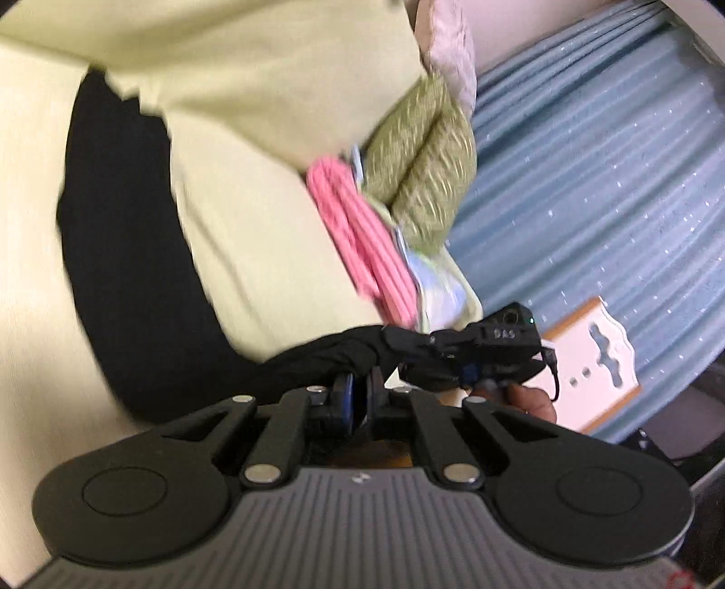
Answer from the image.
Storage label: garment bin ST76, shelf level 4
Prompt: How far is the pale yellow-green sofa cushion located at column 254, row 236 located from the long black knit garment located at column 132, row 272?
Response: around 8.7 inches

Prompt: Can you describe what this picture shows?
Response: A black gripper in the foreground faces a long black cloth on a cream-covered surface, with a second black device holding one end of the cloth and pillows, folded pink fabric and a blue curtain behind.

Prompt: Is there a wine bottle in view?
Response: No, there isn't.

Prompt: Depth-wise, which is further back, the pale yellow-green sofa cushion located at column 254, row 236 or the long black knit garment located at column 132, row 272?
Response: the pale yellow-green sofa cushion

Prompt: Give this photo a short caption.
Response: Grippers handling black fabric indoors

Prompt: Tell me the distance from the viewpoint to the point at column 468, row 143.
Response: around 28.4 inches

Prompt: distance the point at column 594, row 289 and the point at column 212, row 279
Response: around 51.8 inches

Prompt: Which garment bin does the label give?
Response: ST76

